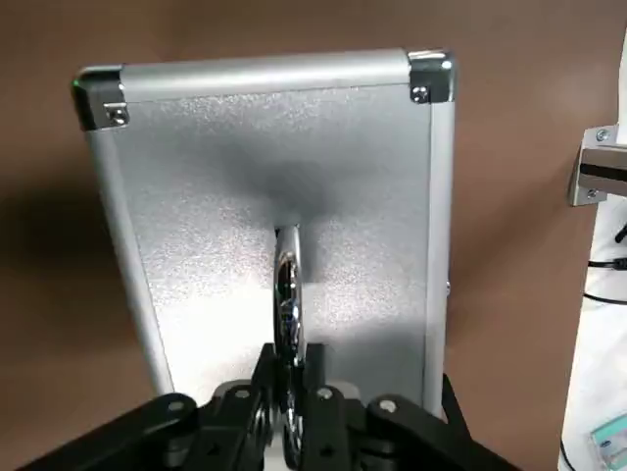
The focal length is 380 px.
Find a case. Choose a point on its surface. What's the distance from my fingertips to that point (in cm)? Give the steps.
Where the fingertips would meet: pixel (295, 364), depth ≈ 15.6 cm
Case: pixel (217, 152), depth ≈ 15.2 cm
Ahead = object depth − fingertip depth = 15.2 − 15.6 = -0.4 cm
Right of the fingertips ≈ -3.1 cm
Down from the fingertips ≈ -8.6 cm
Distance = √(ahead² + right² + down²) = √((-0.4)² + (-3.1)² + (-8.6)²) = 9.2 cm
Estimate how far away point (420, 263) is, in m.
0.183
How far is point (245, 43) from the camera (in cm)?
28.6
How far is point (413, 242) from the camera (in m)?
0.180
